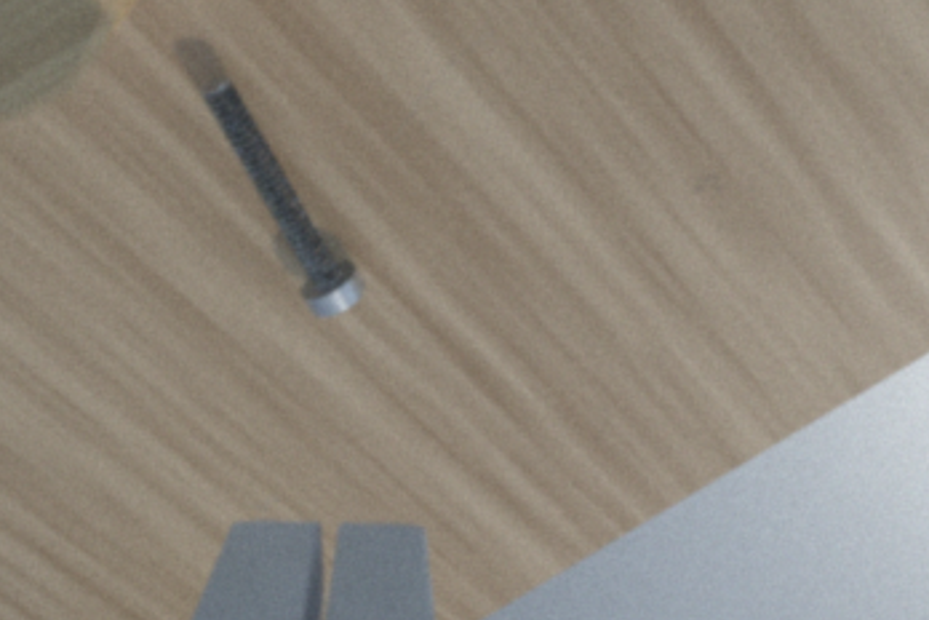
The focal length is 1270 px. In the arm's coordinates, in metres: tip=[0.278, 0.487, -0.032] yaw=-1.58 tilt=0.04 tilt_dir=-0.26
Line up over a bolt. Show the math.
Bolt: pixel (284, 204)
Going straight down, the gripper lands at: (380, 190)
Offset right in the image ≈ -0.011 m
Offset up in the image ≈ 0.000 m
Image right, in the arm's axes = (cos(yaw), sin(yaw)) = (cos(-1.58), sin(-1.58)) = (-0.009, -1.000)
Image up, in the arm's axes = (-sin(yaw), cos(yaw)) = (1.000, -0.009)
Move = offset right × image right + offset up × image up = -0.011 × (-0.009, -1.000) + 0.000 × (1.000, -0.009) = (0.000, 0.011) m
Goal = tip + move = (0.278, 0.487) + (0.000, 0.011) = (0.278, 0.498) m
Distance to move = √(0.000² + 0.011²) = 0.011 m
Lined up before the move (within 0.02 m)? 0.011 < 0.02, so yes
